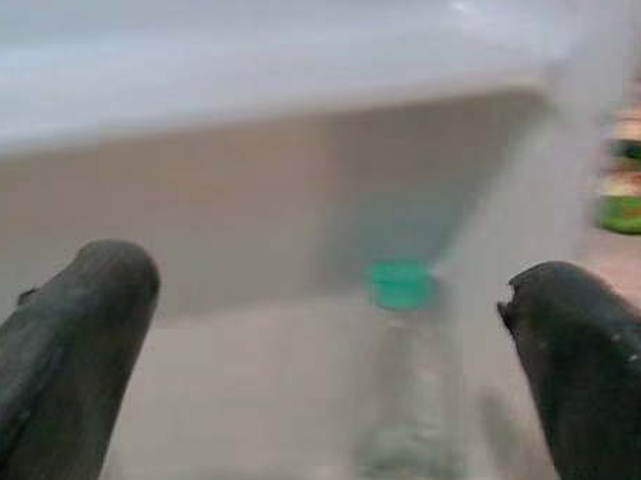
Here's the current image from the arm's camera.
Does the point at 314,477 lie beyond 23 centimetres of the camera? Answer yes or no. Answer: Yes
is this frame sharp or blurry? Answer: It's blurry, with most of the scene smeared and soft.
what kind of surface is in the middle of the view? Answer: a plain pale, greyish surface
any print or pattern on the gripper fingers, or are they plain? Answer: plain dark, a bit worn
